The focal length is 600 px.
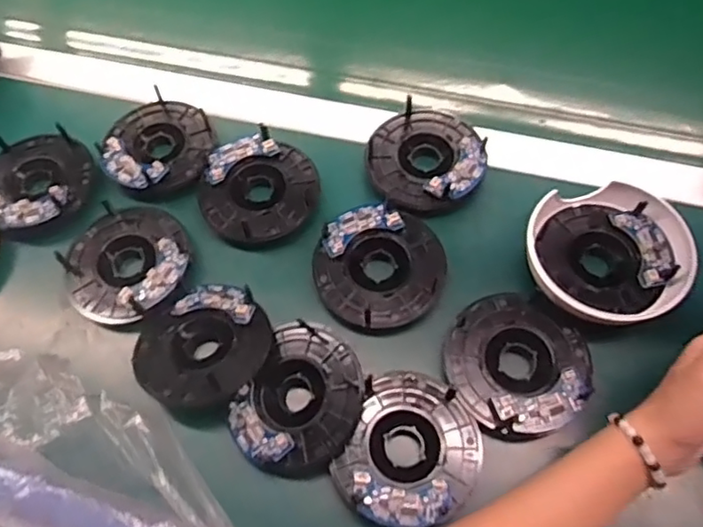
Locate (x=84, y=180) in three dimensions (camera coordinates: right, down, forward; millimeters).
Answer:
(-237, -74, 528)

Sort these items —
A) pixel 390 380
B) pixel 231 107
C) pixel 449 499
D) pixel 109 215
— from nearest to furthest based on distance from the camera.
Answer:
pixel 449 499 < pixel 390 380 < pixel 109 215 < pixel 231 107

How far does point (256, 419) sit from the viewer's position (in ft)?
1.387

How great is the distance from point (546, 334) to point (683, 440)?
0.407 feet

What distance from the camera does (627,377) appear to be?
447 millimetres

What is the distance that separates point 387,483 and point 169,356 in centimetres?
18.3

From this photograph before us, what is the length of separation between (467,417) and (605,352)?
0.117 m

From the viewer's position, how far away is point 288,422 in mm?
427

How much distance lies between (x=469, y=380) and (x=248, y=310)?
17.1 cm

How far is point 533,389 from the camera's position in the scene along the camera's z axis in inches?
16.93

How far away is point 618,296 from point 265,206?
0.945ft

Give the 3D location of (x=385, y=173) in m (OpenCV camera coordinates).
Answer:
(0.029, -0.077, 0.516)

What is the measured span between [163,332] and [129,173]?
0.152 m

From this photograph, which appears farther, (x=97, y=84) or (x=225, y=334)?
(x=97, y=84)

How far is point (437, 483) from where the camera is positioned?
398mm

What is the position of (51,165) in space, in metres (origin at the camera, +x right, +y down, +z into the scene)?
(-0.268, -0.088, 0.530)

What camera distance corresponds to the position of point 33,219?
499 millimetres

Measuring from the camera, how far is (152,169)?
51.4 cm

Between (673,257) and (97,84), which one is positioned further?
(97,84)

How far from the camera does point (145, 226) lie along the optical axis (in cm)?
50.2

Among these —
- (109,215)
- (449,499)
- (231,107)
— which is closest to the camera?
(449,499)

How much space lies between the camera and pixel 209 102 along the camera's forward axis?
1.974 feet
